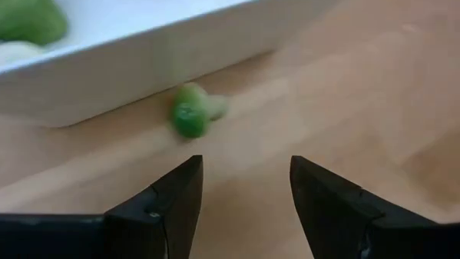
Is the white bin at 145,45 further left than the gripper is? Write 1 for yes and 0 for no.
1
